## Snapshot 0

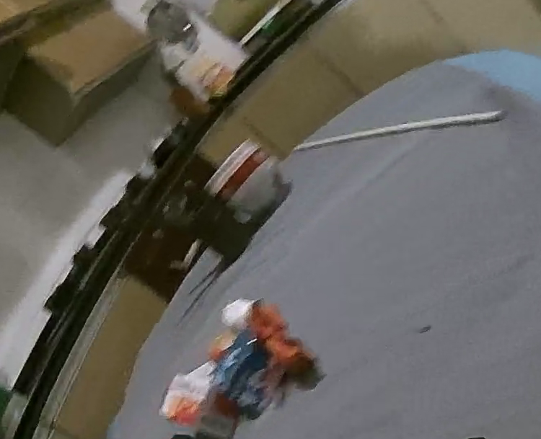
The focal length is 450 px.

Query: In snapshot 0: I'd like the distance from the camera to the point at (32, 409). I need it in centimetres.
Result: About 73 cm.
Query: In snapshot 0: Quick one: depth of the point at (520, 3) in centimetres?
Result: About 128 cm.
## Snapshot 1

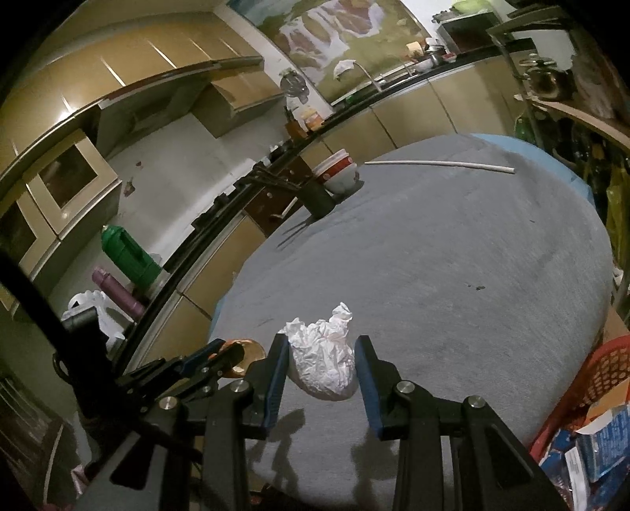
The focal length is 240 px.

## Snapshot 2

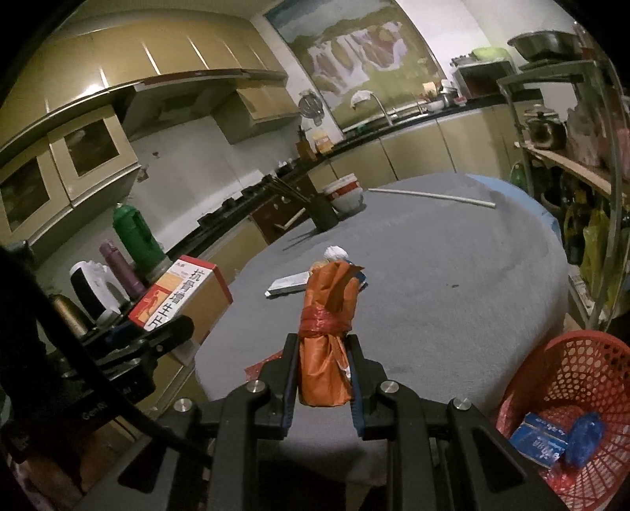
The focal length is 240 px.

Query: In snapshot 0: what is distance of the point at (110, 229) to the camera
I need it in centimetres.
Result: About 154 cm.
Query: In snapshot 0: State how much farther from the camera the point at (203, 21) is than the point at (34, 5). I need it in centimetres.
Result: About 56 cm.
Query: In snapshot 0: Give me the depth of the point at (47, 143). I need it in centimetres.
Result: About 183 cm.
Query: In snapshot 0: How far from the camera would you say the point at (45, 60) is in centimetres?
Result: About 162 cm.
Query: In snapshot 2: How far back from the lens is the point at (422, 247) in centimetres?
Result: About 41 cm.
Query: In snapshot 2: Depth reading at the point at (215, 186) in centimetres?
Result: About 152 cm.
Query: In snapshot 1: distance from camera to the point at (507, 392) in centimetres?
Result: About 13 cm.
